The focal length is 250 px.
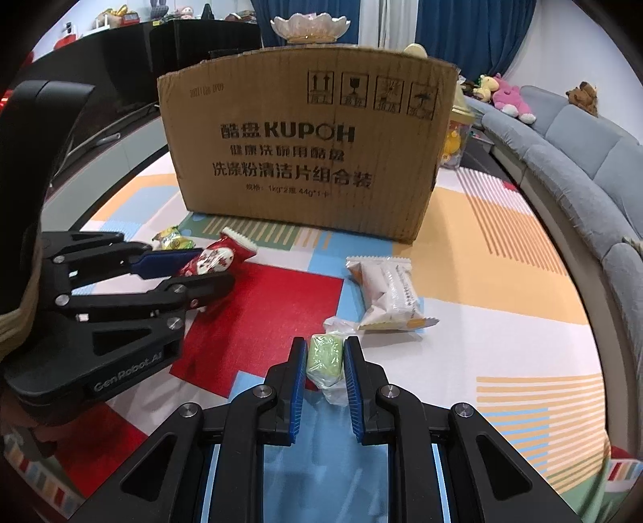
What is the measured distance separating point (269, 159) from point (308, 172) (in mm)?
32

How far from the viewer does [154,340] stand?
73 millimetres

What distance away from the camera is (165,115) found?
0.478 feet

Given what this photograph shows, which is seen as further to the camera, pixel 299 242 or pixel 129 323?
pixel 299 242

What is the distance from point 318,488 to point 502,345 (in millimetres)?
157

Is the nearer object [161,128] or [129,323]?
[129,323]

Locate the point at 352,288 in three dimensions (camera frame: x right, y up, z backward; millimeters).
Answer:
(20, -8, -179)

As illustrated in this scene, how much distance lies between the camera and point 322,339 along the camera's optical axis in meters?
0.120

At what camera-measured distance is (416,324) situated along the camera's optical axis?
0.456 ft

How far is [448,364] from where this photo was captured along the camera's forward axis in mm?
140

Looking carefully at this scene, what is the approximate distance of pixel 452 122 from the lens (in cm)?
27.0

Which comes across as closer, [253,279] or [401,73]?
[401,73]

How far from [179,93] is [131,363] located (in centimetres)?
19.4

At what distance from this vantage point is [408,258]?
0.200m

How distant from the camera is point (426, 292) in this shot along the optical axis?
0.582ft

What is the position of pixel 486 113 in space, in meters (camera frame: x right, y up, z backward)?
(1.135, 1.152, -1.185)

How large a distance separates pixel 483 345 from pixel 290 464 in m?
0.147
